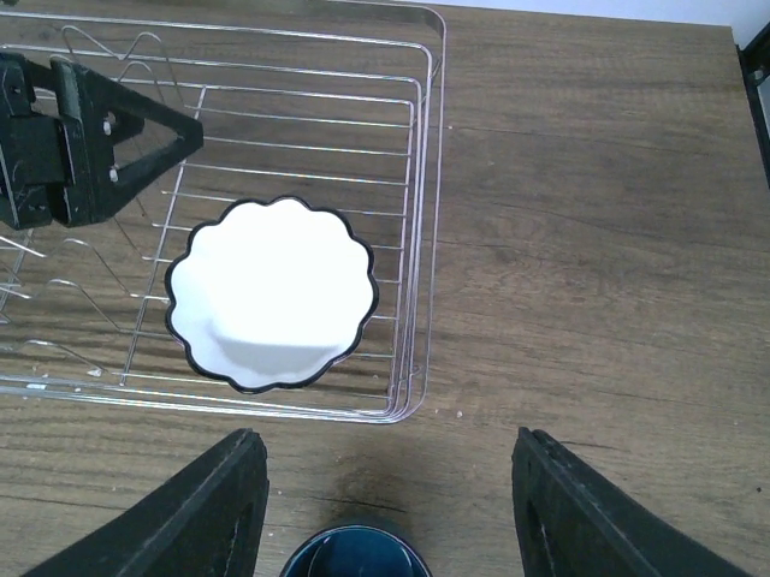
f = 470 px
Compute the up-down displacement of the rack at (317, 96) from the gripper's pointing axis in the end effector's frame.
Up: 48 millimeters

Say whether the arm needs to shift left or right to align with the small white scalloped dish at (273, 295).
Left

does the gripper need to shift left to line up with the rack
Yes or no?
Yes

I need the approach-axis distance from the fingertips to the rack.
427 millimeters

Along the direction of approach, how far does the small white scalloped dish lie ahead of the tips?
219 millimeters

